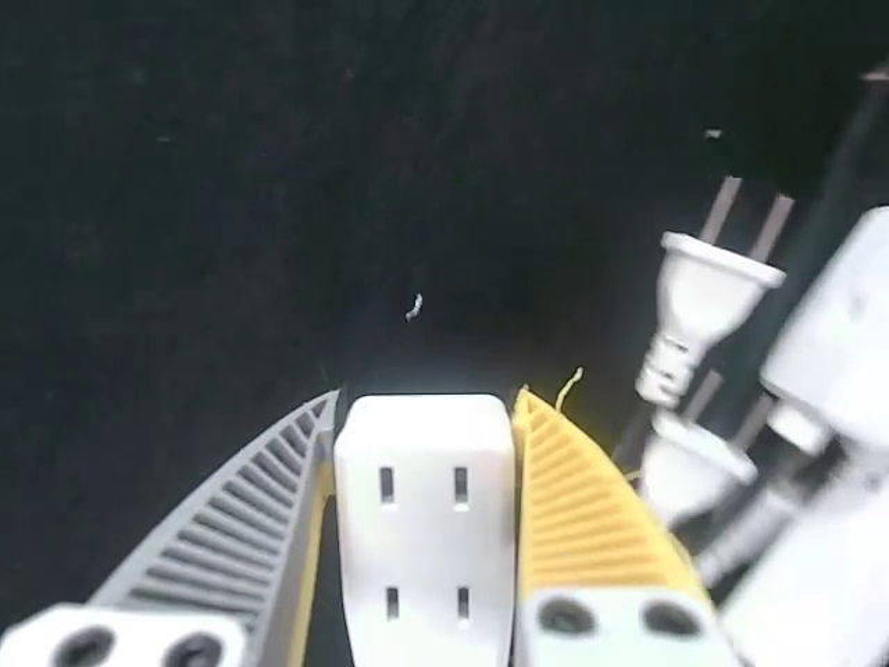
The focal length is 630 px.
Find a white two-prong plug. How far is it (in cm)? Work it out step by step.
Position in the image: (711, 285)
Edges: (667, 256), (742, 320)
Size in pixels = √((742 − 667)² + (320 − 256)²) = 99 px
True size ≈ 2.2 cm
Depth = focal length × true size / size in pixels = 630 × 2.2 / 99 = 14.0 cm
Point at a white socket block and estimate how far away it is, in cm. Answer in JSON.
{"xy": [424, 464], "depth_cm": 11.0}
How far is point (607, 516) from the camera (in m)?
0.095
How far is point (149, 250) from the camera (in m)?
0.156
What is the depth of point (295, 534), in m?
0.092
